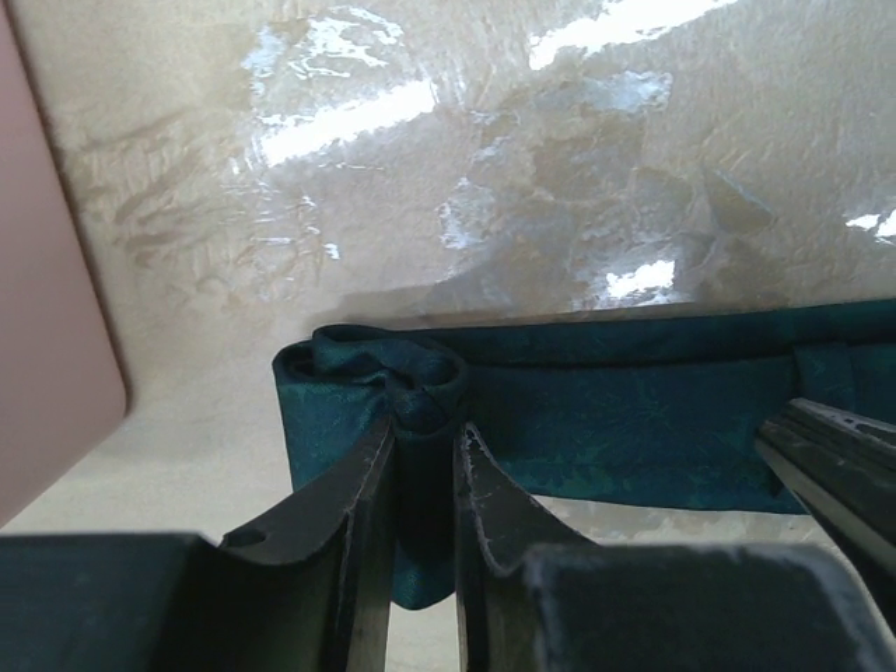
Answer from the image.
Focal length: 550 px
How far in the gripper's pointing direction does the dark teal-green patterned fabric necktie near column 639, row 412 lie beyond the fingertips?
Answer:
~0.009 metres
